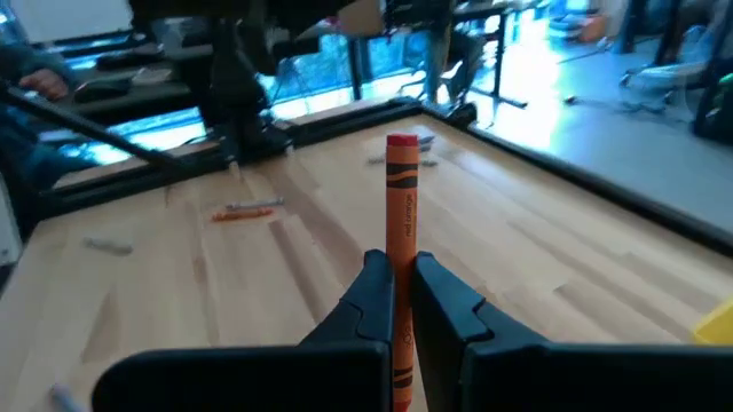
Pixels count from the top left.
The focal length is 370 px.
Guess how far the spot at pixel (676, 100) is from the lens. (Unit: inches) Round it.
113 inches
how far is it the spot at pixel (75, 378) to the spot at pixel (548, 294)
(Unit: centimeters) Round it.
46 centimeters
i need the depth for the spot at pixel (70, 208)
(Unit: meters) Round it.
0.60 meters
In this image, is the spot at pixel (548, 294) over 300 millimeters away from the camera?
yes
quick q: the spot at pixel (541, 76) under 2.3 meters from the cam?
no
